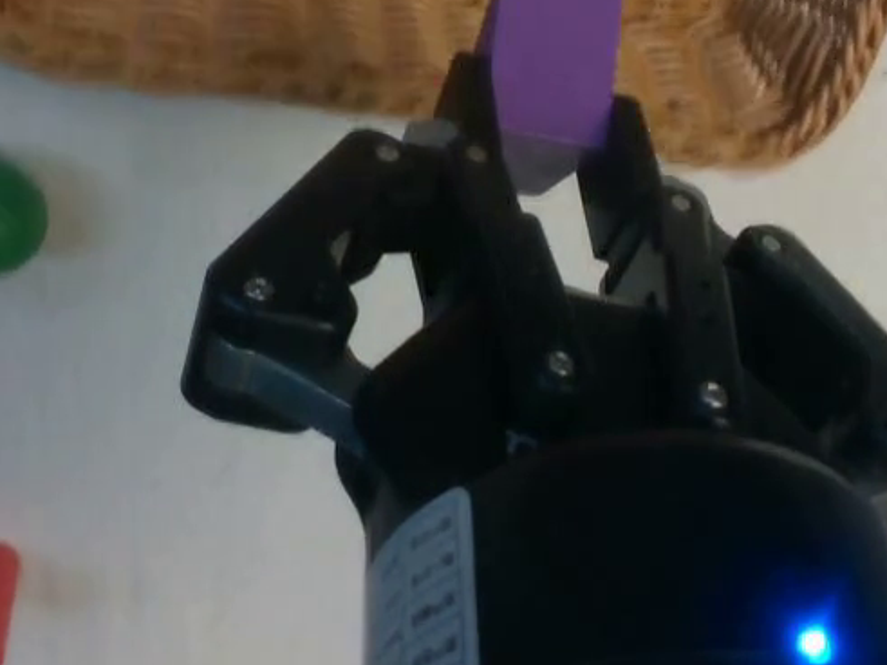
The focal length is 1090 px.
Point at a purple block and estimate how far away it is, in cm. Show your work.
Pixel: (550, 37)
Endpoints: (493, 69), (613, 83)
Size in pixels = √((613 − 493)² + (83 − 69)²) = 121 px
Physical size ≈ 2.5 cm
Distance from the camera = focal length × physical size ÷ size in pixels = 1090 × 2.5 ÷ 121 = 22.5 cm
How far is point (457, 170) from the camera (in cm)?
17.8
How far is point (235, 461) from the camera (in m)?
0.49
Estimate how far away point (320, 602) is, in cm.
54.4
